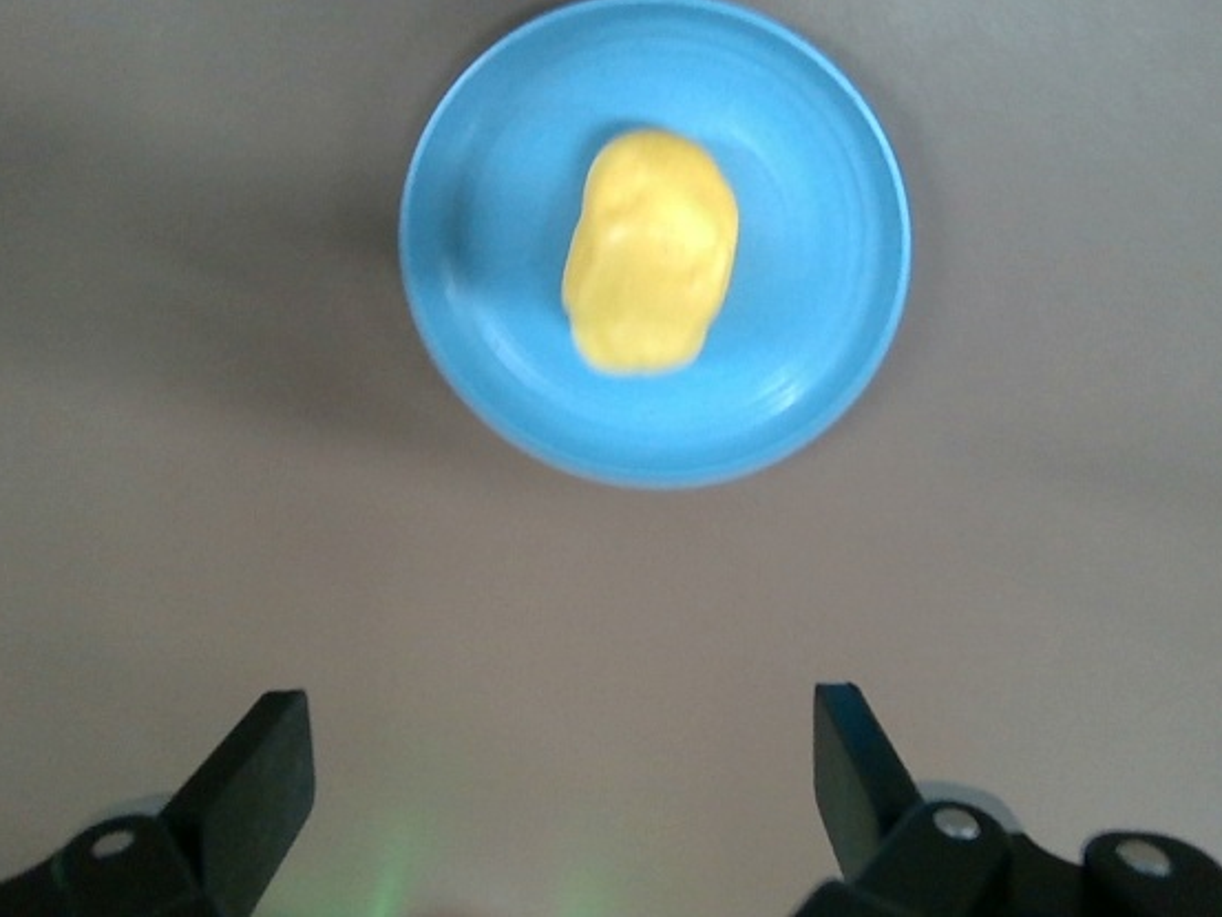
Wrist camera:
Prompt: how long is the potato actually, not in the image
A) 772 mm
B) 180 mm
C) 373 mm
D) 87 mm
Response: D

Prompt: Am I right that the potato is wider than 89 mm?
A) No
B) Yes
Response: A

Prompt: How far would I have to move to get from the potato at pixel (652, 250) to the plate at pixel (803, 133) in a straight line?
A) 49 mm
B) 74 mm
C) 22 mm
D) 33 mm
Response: B

